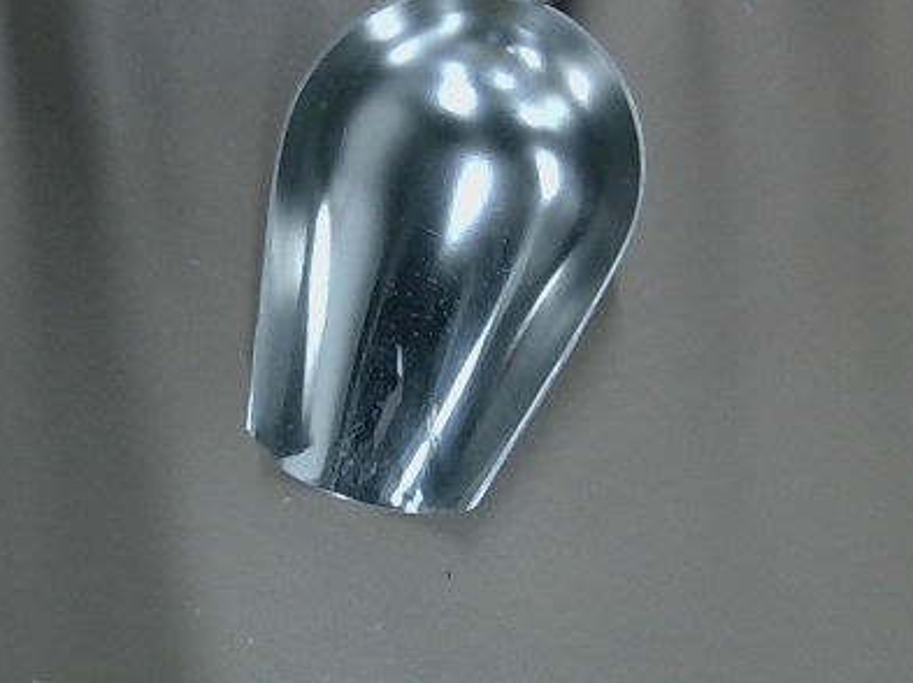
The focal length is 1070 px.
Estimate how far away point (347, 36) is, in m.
0.278
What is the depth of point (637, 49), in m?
0.322
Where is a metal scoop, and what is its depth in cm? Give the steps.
Position in the image: (458, 163)
Opposite edges: (282, 144), (637, 203)
Size in the image = sqrt((637 - 282)**2 + (203 - 144)**2) = 360 px
True size ~ 9.6 cm
Depth = focal length * true size / size in the image = 1070 * 9.6 / 360 = 28.5 cm
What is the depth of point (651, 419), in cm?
32.8
